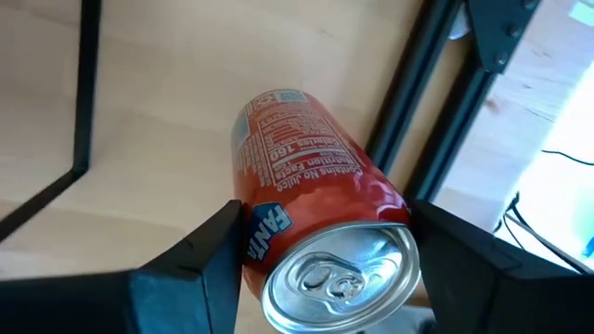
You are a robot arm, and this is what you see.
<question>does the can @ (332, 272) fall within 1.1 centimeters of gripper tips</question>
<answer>no</answer>
